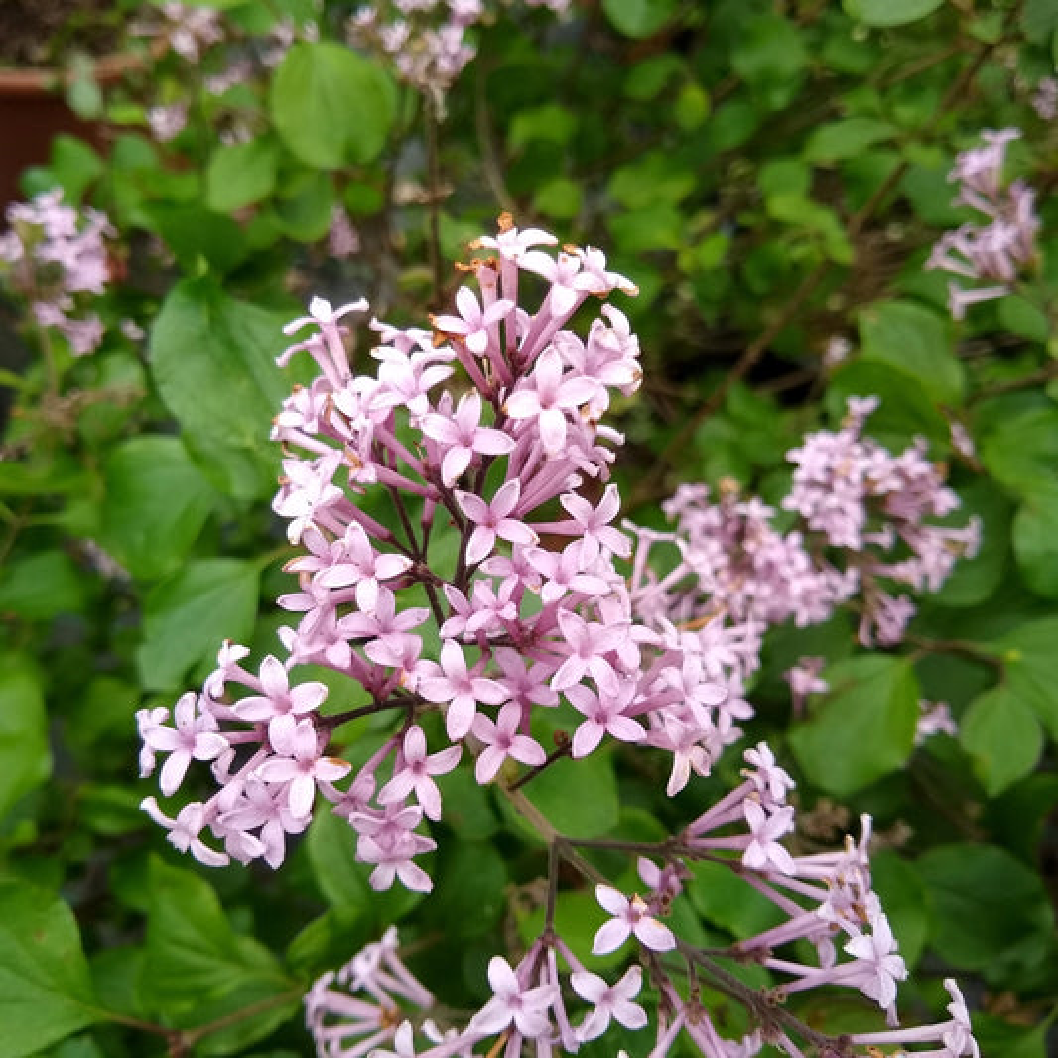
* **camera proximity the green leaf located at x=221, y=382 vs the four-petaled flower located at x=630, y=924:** The four-petaled flower
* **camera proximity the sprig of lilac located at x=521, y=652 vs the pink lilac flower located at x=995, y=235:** The sprig of lilac
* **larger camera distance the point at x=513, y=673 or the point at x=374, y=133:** The point at x=374, y=133
